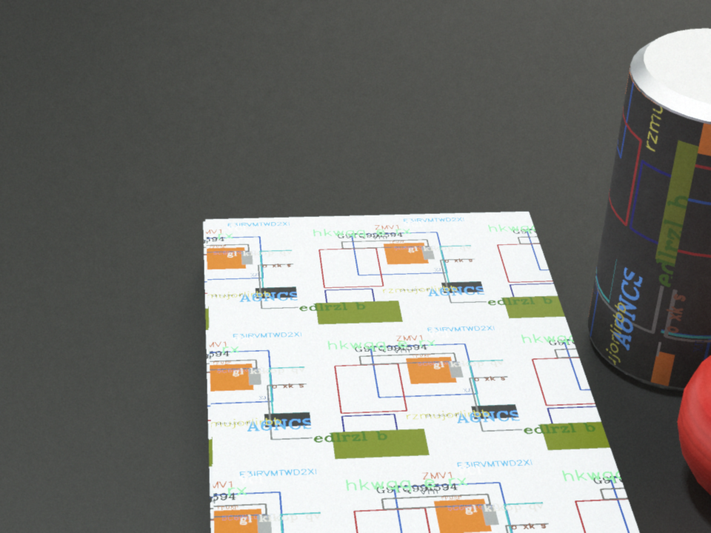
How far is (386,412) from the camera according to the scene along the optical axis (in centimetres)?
50.6

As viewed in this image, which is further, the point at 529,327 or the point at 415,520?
the point at 529,327

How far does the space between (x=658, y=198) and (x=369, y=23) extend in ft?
1.04

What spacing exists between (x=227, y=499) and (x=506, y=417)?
10.3cm

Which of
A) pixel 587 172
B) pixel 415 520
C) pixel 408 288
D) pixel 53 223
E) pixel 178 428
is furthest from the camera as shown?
pixel 587 172

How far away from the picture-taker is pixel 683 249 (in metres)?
0.51

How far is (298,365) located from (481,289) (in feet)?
0.28

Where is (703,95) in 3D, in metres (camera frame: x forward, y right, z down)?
(0.485, 0.116, -0.057)

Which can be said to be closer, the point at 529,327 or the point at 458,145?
the point at 529,327

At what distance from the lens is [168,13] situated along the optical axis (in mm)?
789

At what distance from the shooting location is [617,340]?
1.798 ft

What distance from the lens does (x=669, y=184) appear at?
19.67 inches

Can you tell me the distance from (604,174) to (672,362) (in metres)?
0.16

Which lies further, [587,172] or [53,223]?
[587,172]

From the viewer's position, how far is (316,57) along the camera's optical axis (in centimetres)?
75.5

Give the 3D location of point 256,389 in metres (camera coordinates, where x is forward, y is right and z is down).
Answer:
(0.513, -0.035, 0.043)

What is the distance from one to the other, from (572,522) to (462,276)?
134mm

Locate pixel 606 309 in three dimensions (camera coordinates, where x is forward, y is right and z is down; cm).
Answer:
(54.8, 9.4, 1.6)

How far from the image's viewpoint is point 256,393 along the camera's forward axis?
511 millimetres

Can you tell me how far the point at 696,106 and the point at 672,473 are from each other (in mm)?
130

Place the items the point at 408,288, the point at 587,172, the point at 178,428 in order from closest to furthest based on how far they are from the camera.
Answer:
the point at 178,428 < the point at 408,288 < the point at 587,172

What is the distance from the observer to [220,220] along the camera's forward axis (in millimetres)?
597

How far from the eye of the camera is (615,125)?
27.95 inches
